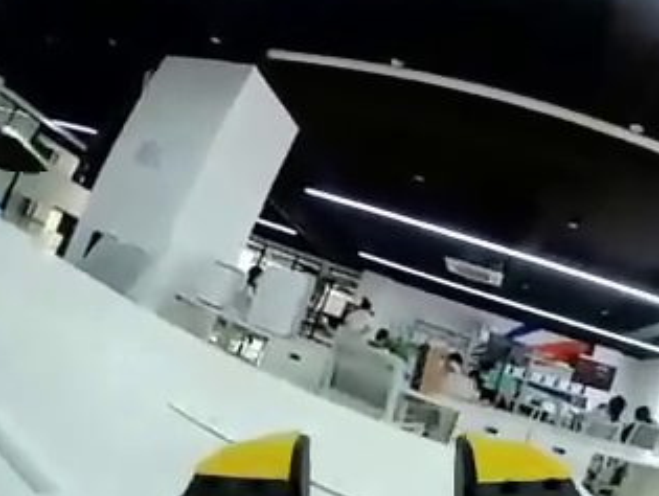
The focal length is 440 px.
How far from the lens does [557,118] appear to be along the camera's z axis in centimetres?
264.6

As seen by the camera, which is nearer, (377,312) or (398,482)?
(398,482)

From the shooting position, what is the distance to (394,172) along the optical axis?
14.309ft

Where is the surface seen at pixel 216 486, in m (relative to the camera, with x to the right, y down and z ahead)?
(-0.026, 0.051, 0.083)

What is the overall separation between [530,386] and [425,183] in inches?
98.29

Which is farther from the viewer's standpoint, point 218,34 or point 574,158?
point 218,34

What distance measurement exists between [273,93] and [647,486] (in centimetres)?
443.7

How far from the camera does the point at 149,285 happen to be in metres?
2.963

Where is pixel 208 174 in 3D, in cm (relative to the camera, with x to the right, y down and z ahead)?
(-93.6, -55.4, 326.6)

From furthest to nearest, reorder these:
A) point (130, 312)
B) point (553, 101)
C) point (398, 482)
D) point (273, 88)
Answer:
point (273, 88), point (553, 101), point (130, 312), point (398, 482)

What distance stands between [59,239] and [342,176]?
3.109 m

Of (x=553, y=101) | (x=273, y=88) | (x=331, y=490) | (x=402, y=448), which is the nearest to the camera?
(x=331, y=490)

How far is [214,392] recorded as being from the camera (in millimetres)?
733

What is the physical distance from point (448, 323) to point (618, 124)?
2.976 m

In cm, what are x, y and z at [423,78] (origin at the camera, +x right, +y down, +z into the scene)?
(61.8, -115.3, 278.9)

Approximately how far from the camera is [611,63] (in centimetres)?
206.0

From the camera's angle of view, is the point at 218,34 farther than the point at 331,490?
Yes

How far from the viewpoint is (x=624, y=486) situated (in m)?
2.551

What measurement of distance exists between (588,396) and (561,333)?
81.9 centimetres

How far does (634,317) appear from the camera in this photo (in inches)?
166.25

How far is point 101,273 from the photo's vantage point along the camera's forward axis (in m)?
1.904

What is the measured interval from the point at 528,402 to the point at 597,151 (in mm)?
2843

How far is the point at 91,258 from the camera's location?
1.971 meters
